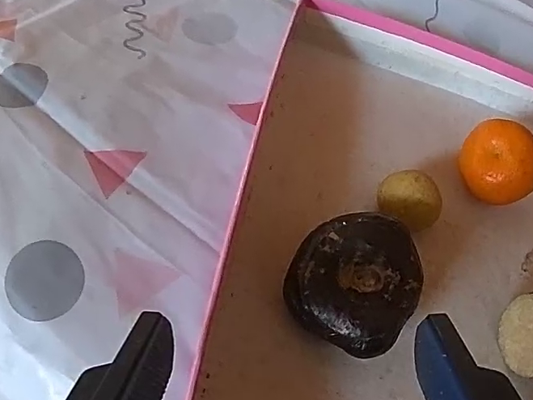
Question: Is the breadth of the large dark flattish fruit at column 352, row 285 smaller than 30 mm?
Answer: No

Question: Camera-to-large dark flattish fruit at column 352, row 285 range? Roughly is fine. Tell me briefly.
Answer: Maybe 161 mm.

